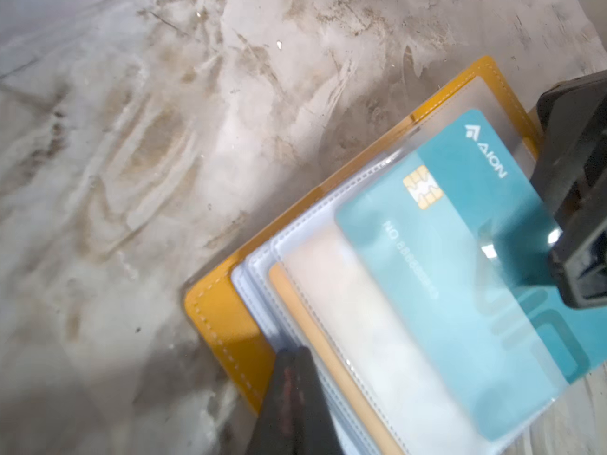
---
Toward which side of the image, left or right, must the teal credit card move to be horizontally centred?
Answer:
Left.
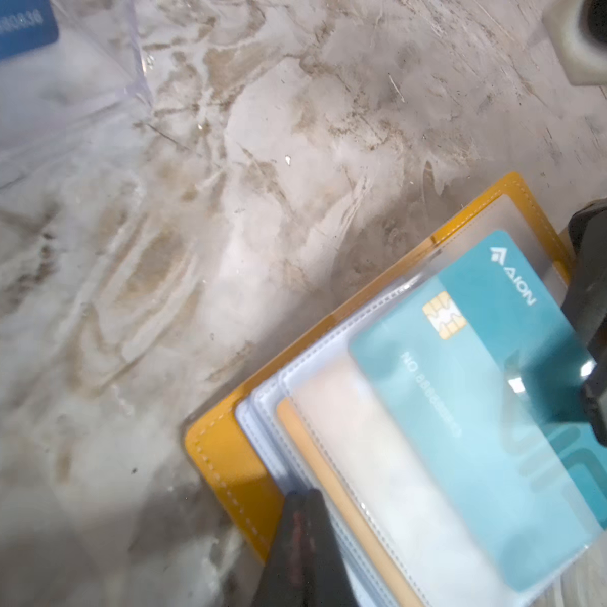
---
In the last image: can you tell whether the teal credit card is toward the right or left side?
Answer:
Right.
